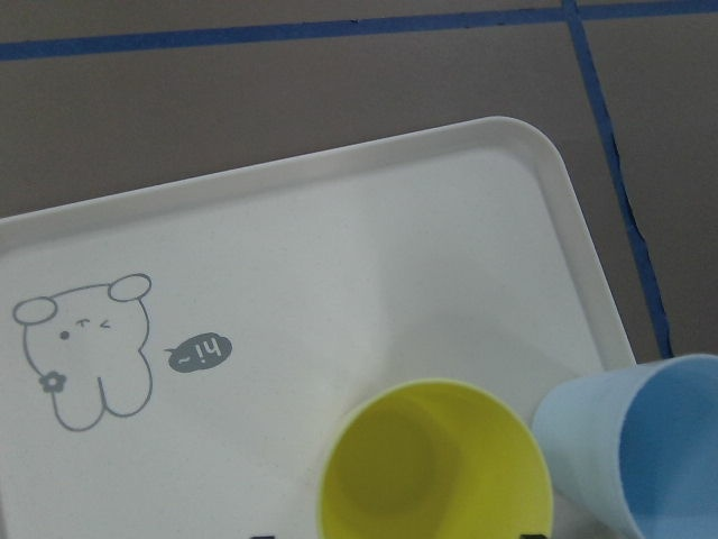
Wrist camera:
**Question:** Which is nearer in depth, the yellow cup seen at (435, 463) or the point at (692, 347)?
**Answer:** yellow cup seen at (435, 463)

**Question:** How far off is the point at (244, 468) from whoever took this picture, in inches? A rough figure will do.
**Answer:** 9

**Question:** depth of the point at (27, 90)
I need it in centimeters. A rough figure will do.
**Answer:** 25

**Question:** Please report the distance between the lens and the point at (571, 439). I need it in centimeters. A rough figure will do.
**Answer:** 21

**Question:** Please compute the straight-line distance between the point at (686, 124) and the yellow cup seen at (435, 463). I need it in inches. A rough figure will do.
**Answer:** 10

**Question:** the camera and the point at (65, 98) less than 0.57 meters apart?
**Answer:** yes

